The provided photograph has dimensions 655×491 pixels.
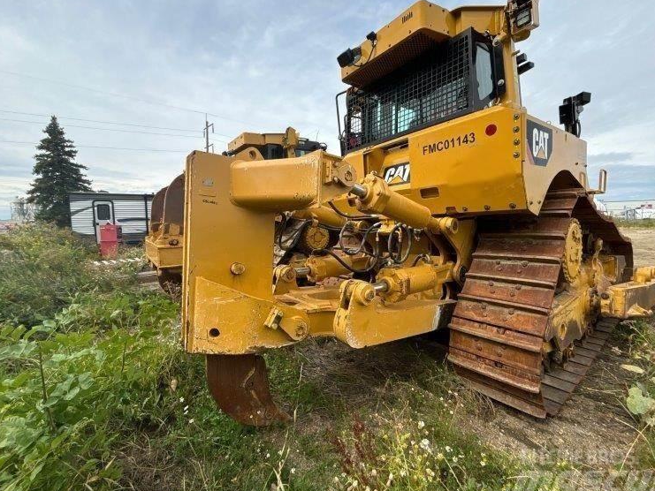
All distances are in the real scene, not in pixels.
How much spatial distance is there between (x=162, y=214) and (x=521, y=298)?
17.2ft

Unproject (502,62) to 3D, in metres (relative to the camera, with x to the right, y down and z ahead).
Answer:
(1.44, -1.50, 2.78)

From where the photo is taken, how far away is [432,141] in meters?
2.71

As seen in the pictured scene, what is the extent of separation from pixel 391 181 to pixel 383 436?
2.15 meters

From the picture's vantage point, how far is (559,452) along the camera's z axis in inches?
78.0

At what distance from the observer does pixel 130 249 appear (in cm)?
1148

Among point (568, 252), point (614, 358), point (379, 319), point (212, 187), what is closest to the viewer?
point (212, 187)

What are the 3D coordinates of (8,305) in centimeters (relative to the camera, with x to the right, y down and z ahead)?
(-386, 72, 427)

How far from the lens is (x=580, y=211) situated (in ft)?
11.3

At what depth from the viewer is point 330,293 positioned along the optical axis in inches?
104

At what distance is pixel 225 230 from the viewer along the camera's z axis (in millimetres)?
1866

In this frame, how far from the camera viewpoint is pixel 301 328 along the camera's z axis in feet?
6.47

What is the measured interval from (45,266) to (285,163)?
6302mm

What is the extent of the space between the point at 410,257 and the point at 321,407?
152 cm

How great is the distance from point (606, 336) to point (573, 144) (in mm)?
1984

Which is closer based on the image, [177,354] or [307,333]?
[307,333]

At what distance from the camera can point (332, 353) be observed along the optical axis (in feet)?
11.0

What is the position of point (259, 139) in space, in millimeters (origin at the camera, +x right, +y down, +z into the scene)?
(-911, -1422, 4652)

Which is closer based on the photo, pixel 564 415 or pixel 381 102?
pixel 564 415

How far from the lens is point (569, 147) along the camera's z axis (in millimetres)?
3139

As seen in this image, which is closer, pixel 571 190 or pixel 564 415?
pixel 564 415

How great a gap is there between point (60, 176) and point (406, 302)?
29.8 meters

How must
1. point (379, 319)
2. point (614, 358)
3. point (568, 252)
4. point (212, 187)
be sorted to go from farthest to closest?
1. point (614, 358)
2. point (568, 252)
3. point (379, 319)
4. point (212, 187)
